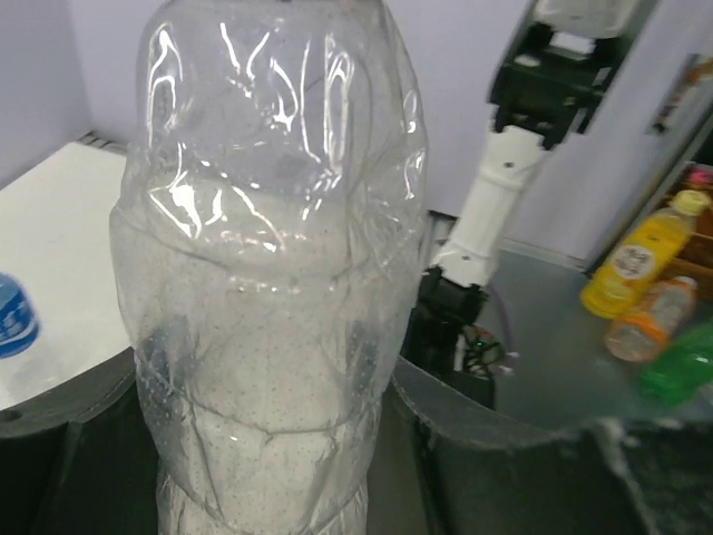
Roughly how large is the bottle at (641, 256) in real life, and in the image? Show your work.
Real size: about 21.2 cm
Endpoints: (594, 312), (697, 192)
Apparent size = sqrt((697 - 594)^2 + (312 - 192)^2) = 158 px
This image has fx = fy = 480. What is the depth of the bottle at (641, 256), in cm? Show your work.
Depth = focal length * real size / apparent size = 480 * 21.2 / 158 = 64.4 cm
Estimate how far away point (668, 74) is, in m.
0.665
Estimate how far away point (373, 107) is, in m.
0.087
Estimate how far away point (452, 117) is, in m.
0.778
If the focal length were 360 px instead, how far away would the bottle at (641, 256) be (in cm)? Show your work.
Depth = focal length * real size / apparent size = 360 * 21.2 / 158 = 48.3 cm
